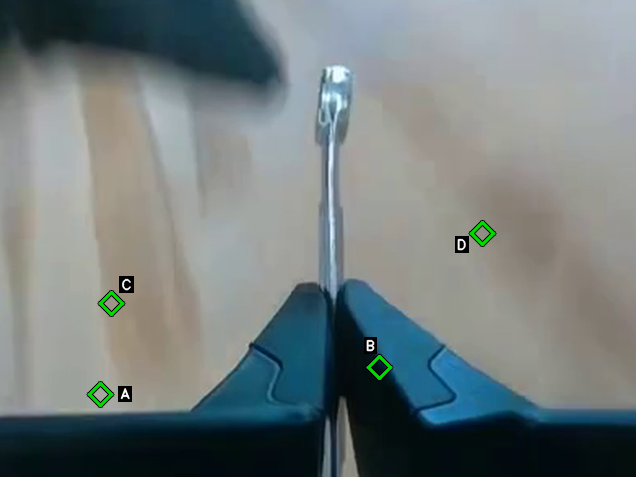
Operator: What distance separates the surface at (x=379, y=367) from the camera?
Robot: 7.3 cm
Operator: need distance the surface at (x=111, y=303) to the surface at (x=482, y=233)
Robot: 13.1 cm
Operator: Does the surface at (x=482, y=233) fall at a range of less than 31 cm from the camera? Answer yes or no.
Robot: Yes
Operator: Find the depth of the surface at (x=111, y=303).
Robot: 19.2 cm
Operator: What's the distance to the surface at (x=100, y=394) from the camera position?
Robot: 17.7 cm
